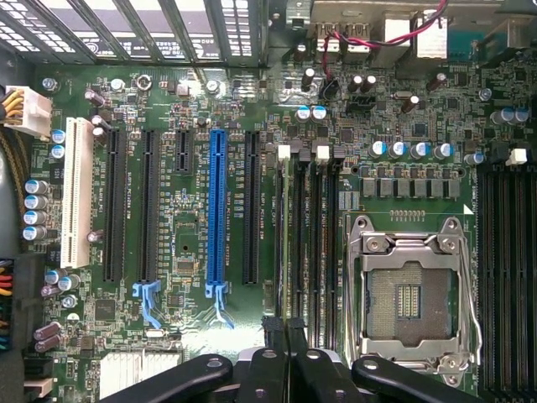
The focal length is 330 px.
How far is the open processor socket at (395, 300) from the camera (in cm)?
20.2
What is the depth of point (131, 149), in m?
0.20
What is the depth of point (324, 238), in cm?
20.1
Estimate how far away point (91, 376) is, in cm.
19.7
